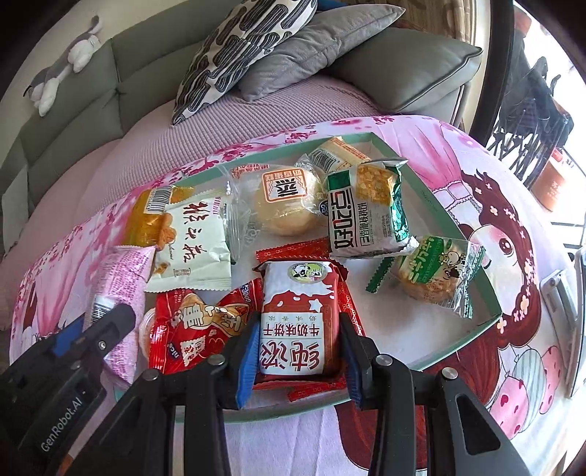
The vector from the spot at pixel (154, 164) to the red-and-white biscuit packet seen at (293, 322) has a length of thirty-eight centimetres.
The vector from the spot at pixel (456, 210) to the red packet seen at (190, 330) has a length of twenty-five centimetres.
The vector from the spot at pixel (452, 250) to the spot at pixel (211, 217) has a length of seventeen centimetres.
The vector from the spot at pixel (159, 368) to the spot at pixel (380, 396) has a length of twelve centimetres.
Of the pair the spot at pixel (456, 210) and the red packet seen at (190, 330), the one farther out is the spot at pixel (456, 210).
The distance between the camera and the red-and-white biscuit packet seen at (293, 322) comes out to eleven centimetres.
